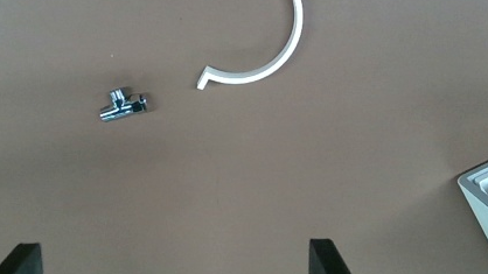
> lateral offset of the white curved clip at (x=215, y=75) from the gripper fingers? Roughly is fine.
2cm to the right.
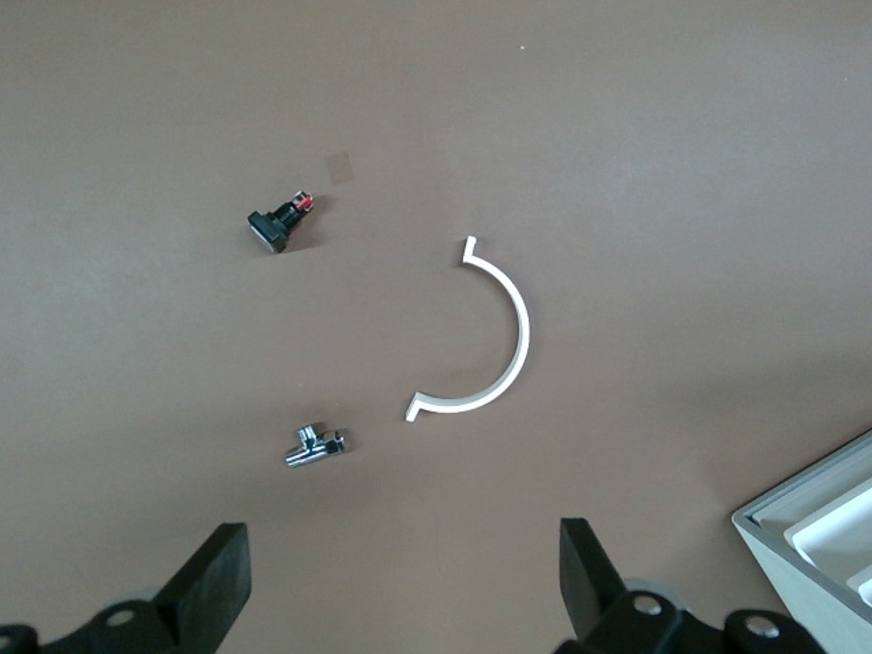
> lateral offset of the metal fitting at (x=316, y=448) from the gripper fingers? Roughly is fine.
12cm to the left.
